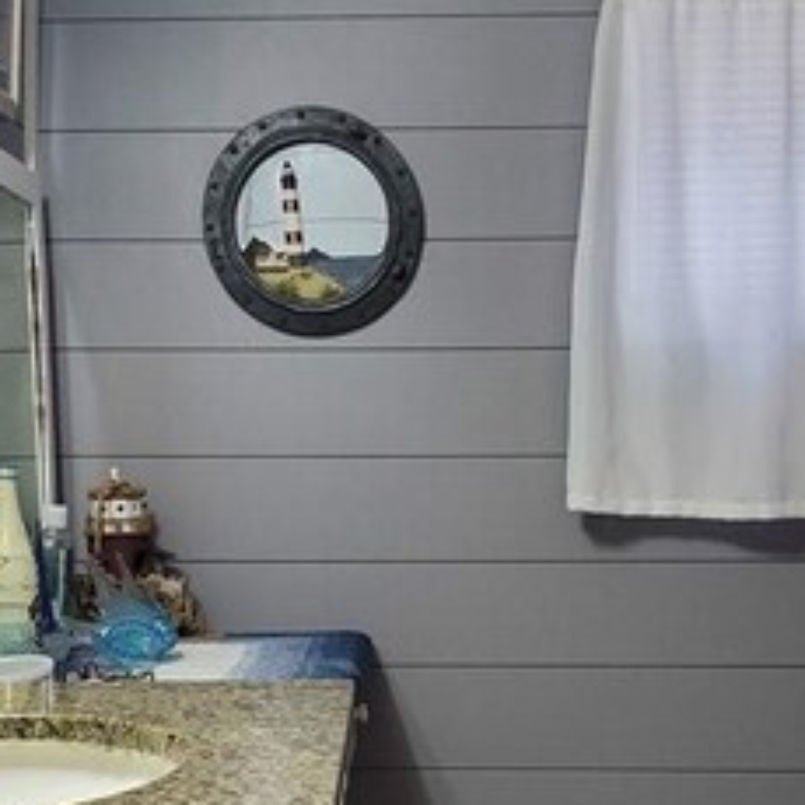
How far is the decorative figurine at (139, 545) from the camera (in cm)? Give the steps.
Opposite edges: (109, 468), (192, 636)
True span: about 32.6 cm
Apparent span = sqrt((192 - 109)^2 + (636 - 468)^2) = 187 px
Focal length: about 1330 px
Distance = focal length * true span / apparent span = 1330 * 32.6 / 187 = 231.9 cm
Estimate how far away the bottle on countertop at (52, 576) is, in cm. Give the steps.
Opposite edges: (54, 502), (54, 632)
True span: about 21.4 cm
Apparent span = 632 - 502 = 130 px
Distance = focal length * true span / apparent span = 1330 * 21.4 / 130 = 218.9 cm
